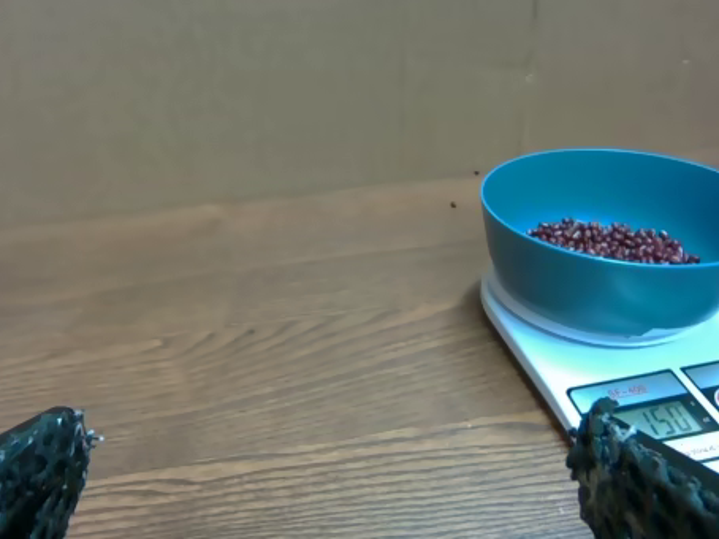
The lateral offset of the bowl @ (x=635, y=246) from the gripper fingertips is 21 centimeters to the right.
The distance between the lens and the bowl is 37 centimeters.
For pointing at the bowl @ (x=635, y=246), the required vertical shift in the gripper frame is down.
